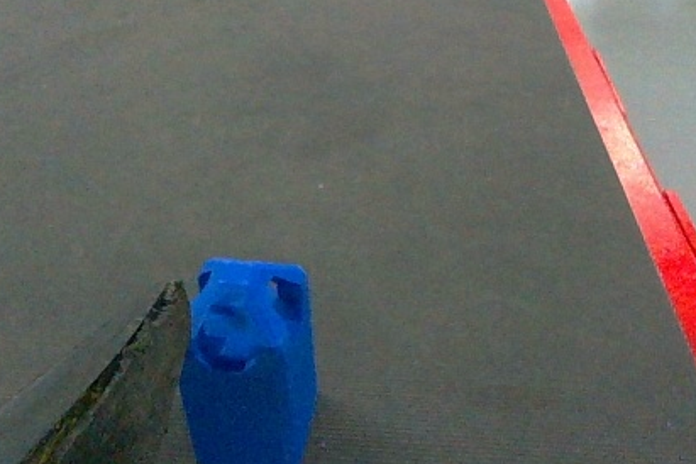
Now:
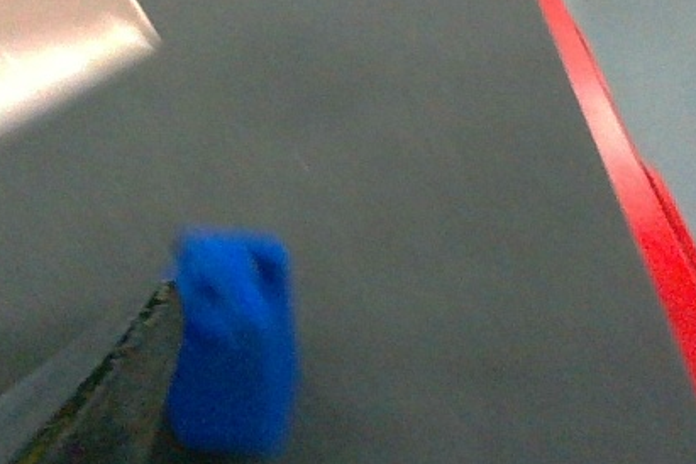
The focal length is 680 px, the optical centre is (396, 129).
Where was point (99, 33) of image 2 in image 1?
moved
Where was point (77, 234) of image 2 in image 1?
[98, 255]
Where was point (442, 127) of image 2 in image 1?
[459, 148]
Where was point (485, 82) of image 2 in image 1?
[501, 102]
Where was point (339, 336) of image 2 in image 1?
[357, 358]
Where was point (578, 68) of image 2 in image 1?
[594, 89]
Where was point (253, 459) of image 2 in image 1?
out of view
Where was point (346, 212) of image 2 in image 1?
[363, 233]
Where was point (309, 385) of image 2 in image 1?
[327, 407]
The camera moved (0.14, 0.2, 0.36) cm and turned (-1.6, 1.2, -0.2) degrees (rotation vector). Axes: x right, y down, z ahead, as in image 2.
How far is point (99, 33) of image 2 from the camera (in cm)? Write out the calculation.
Match in image 1: it moved, so can't triangulate
Estimated depth ≈ 30.3 cm
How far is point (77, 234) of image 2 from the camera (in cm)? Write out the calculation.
Match in image 1: (98, 255)
Lens distortion: small
Without the rotation = (98, 255) rotated by (1.6, -1.2, 0.2) degrees = (82, 235)
Disparity in x = 82 - 77 = 5 px, too small to triangulate
Estimated depth ≈ 40.1 cm
